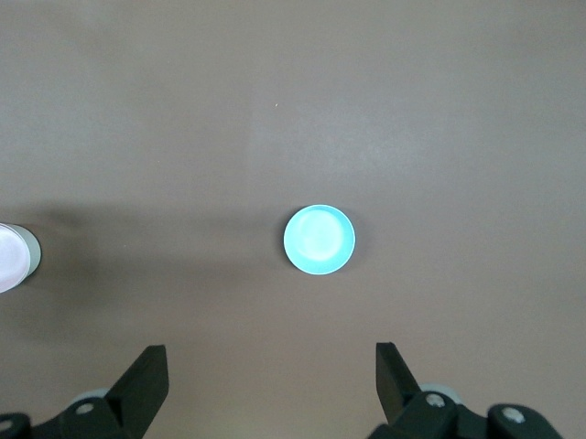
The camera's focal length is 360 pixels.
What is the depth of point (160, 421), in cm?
68.6
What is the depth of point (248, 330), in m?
0.663
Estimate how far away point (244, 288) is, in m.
0.654
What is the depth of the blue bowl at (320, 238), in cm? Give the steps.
Actual span ≈ 12.2 cm
Opposite edges: (284, 240), (354, 240)
Apparent span = 354 - 284 = 70 px
Depth = focal length · actual span / apparent span = 360 · 12.2 / 70 = 62.7 cm
